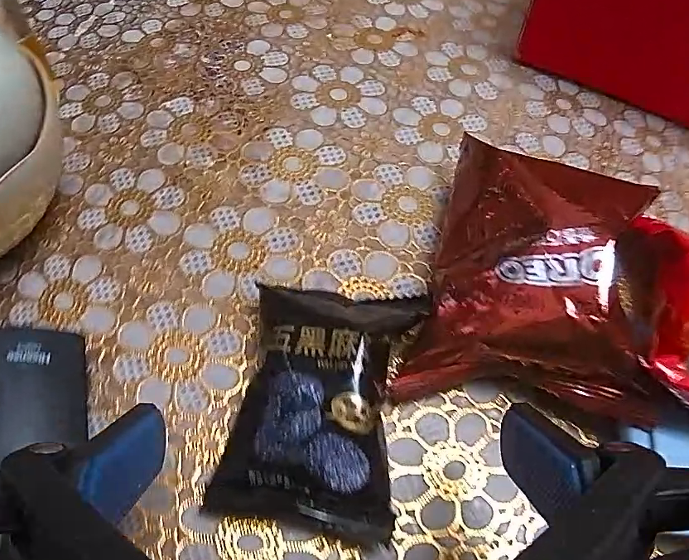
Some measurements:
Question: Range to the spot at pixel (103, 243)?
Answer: 8.7 in

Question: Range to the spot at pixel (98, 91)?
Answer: 10.3 in

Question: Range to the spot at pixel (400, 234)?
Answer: 9.1 in

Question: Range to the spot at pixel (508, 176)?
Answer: 7.8 in

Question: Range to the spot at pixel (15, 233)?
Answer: 7.6 in

